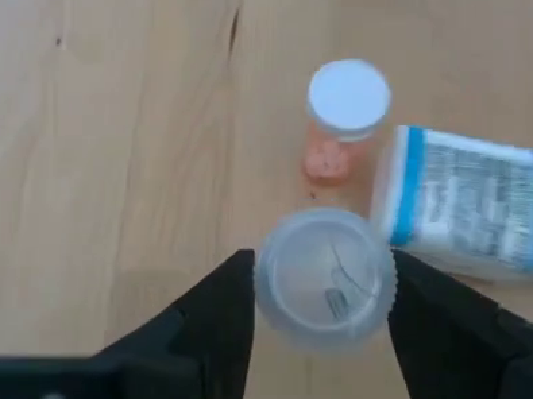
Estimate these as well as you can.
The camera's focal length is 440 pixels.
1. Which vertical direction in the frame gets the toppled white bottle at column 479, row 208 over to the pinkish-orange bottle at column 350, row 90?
Up.
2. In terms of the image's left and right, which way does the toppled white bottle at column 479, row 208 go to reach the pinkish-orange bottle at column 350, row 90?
Left.
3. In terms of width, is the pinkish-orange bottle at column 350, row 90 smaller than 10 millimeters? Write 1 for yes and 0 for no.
0
